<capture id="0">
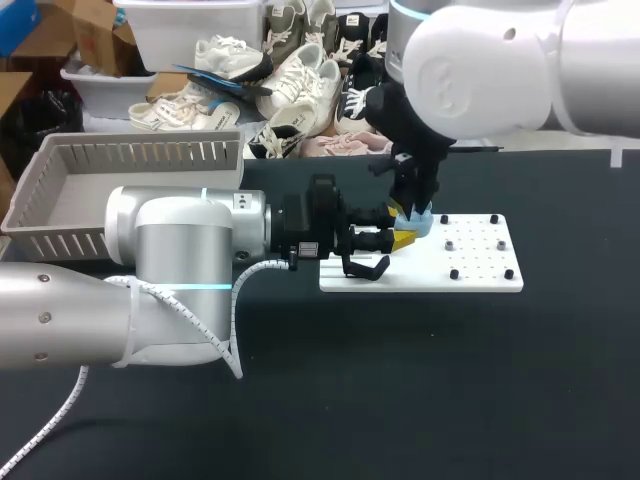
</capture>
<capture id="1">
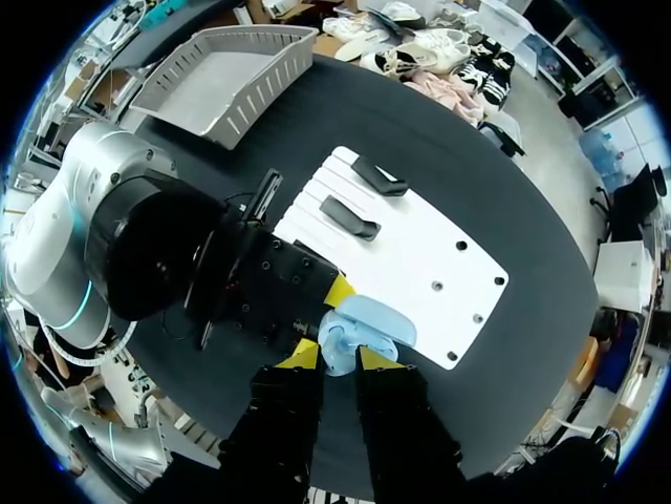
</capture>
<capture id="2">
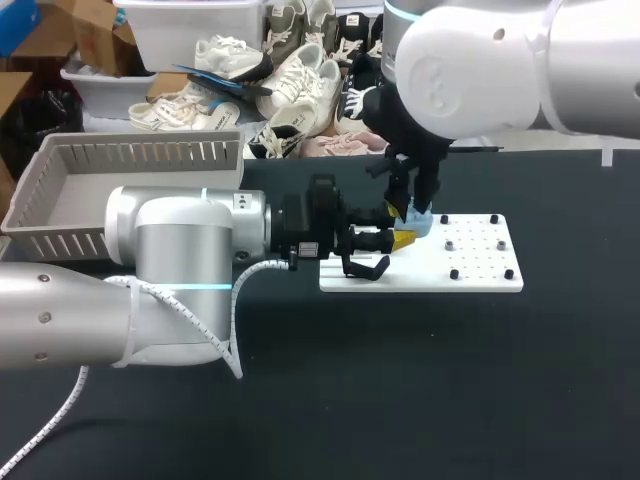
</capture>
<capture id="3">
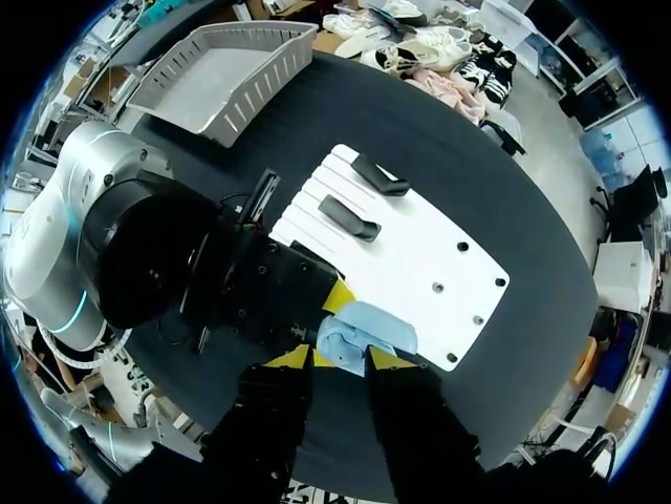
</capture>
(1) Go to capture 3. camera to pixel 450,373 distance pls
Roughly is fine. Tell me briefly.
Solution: Around 257 mm.
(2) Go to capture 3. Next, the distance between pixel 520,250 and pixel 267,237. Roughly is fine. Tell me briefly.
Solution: Straight line: 339 mm.
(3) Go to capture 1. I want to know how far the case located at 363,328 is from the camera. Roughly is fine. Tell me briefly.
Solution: About 112 mm from the camera.
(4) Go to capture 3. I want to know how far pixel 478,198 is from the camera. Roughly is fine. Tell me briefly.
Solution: Depth: 253 mm.
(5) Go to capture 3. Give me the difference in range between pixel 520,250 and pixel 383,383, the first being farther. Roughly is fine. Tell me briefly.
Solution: 172 mm farther.
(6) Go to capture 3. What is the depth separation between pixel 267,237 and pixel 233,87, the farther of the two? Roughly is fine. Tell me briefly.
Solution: 58 mm.
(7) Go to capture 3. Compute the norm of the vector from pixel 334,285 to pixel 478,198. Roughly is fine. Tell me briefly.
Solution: Straight line: 256 mm.
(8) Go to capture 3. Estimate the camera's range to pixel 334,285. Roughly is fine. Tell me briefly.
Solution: The camera is 120 mm from pixel 334,285.
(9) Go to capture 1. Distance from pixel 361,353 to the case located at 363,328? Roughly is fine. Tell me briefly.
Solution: The distance is about 16 mm.
